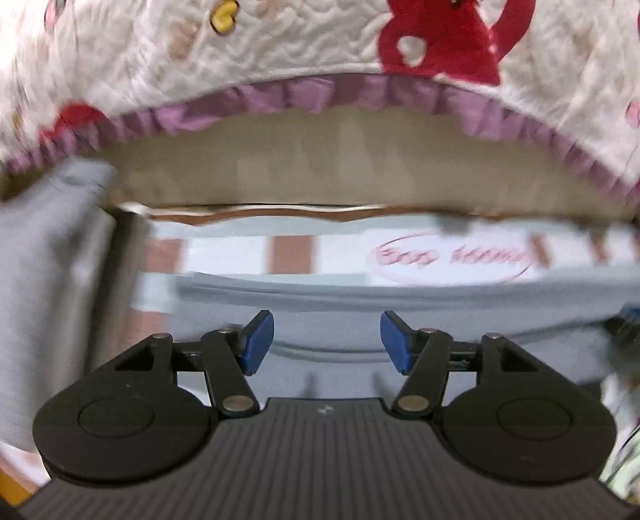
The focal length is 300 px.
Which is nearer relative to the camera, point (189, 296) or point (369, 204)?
point (189, 296)

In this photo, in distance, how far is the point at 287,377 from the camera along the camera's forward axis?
335mm

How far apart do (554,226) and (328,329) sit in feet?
1.64

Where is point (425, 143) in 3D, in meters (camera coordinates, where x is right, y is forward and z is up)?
(0.148, 0.389, 0.152)

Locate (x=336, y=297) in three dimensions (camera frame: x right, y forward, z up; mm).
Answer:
(20, 394, -63)

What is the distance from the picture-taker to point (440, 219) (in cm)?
47.0

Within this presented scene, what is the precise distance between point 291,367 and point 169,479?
32.3cm

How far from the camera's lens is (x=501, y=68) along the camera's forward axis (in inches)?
10.13

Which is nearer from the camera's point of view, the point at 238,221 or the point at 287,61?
the point at 287,61

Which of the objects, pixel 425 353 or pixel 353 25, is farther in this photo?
pixel 353 25

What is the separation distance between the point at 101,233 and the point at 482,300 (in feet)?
1.83

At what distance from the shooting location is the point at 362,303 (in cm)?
39.0

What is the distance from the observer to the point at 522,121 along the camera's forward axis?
1.017 ft

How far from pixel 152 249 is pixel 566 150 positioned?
0.68m

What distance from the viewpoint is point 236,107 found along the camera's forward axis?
35.2 centimetres

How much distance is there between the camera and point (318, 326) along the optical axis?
1.223 ft

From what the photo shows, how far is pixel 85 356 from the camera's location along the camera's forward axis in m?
0.28

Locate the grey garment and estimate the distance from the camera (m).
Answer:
[430,312], 0.383 m
